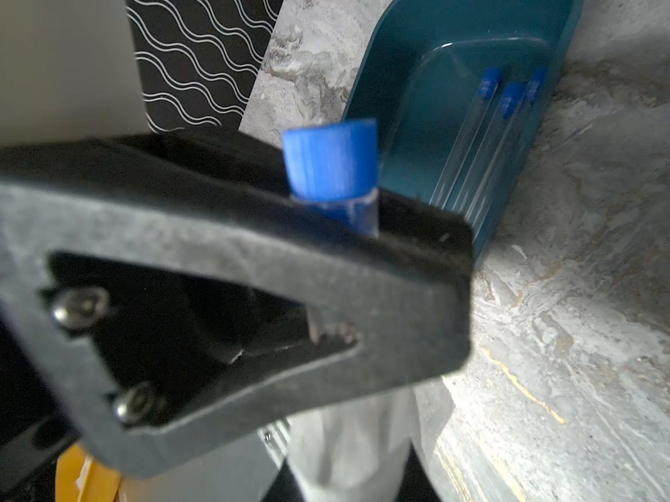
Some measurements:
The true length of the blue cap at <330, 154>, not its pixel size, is 0.018 metres.
